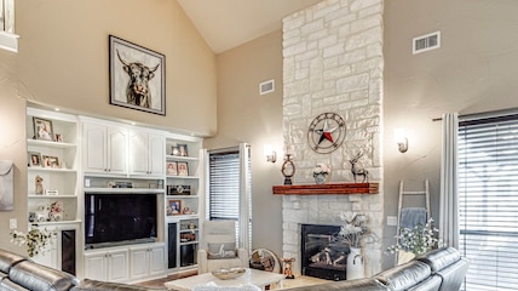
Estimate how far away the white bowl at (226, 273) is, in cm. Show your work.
Edge pixels: (211, 274), (245, 271)
Real size ≈ 38.4 cm
Apparent size = √((245 - 211)² + (274 - 271)²) = 34 px
Focal length ≈ 360 px
Depth = focal length × real size / apparent size = 360 × 38.4 / 34 = 406.6 cm
